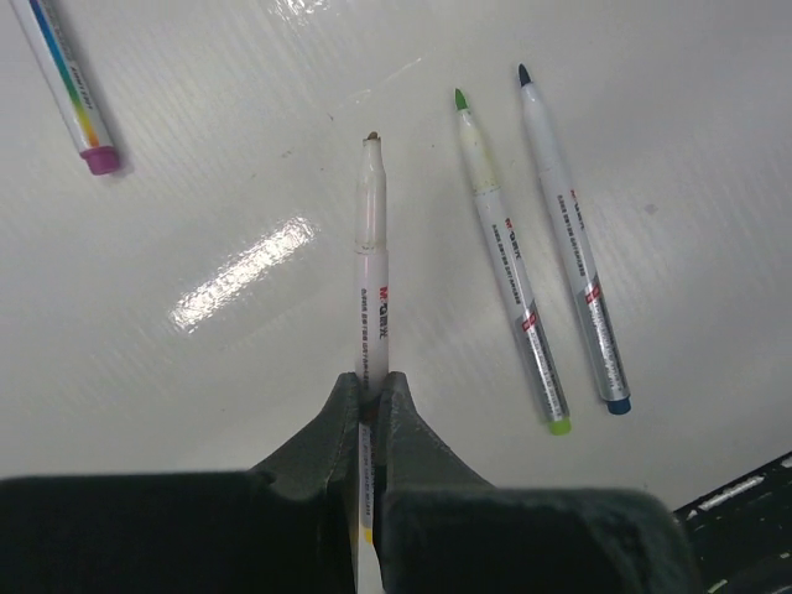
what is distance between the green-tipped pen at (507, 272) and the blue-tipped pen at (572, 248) about 24 millimeters
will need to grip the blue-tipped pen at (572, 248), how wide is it about 11 millimeters
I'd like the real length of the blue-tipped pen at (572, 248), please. about 135 millimeters
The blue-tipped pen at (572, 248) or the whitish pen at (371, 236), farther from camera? the blue-tipped pen
